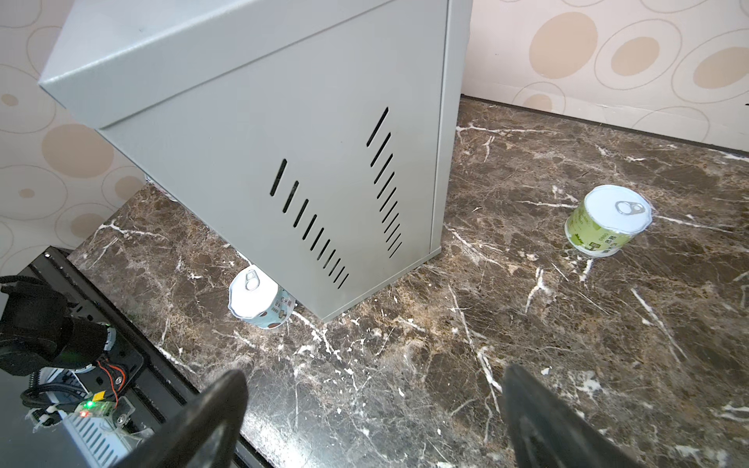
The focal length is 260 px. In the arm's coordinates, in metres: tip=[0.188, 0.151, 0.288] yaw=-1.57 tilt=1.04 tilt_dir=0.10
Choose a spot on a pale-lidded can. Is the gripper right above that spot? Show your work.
Pale-lidded can: at (612, 215)
Spot straight below the gripper: (406, 399)
Offset right in the picture ≈ 0.288 m
Offset up in the picture ≈ 0.192 m
Picture right, in the arm's axes = (cos(yaw), sin(yaw)) = (cos(-1.57), sin(-1.57)) = (0.001, -1.000)
Picture up, in the arm's axes = (-sin(yaw), cos(yaw)) = (1.000, 0.001)
Move = offset right × picture right + offset up × picture up = 0.288 × (0.001, -1.000) + 0.192 × (1.000, 0.001) = (0.192, -0.288) m
Goal = tip + move = (0.188, 0.151) + (0.192, -0.288) = (0.380, -0.137) m
Length of the move = √(0.192² + (-0.288)²) = 0.346 m
Lined up (within 0.02 m)? 0.346 ≥ 0.02, so no
